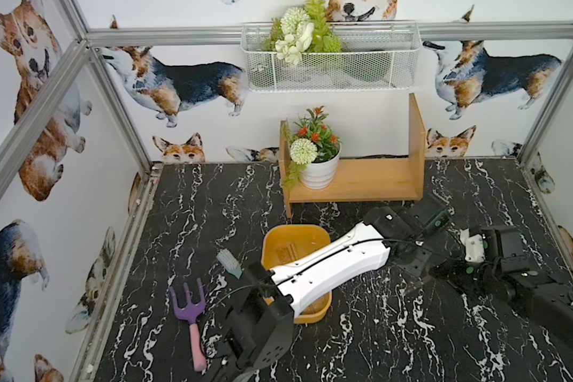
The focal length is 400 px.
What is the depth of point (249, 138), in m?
1.19
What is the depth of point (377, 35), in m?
0.93
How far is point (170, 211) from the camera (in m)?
1.13
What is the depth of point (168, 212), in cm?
112.7
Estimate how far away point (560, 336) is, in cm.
56.4
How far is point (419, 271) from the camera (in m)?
0.76
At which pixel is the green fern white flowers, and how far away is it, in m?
(298, 31), 0.807 m
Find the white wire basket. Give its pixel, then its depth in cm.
(373, 55), 86.2 cm
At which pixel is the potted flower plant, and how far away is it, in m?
(314, 146), 0.960 m
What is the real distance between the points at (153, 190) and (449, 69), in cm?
90.7
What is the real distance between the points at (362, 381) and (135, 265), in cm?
62.4
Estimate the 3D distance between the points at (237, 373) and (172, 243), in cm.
58.0
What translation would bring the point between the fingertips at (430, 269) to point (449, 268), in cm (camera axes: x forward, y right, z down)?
-10.8, 0.7, -2.2
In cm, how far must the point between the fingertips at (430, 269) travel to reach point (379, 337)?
19.0
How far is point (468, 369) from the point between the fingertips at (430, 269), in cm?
22.0
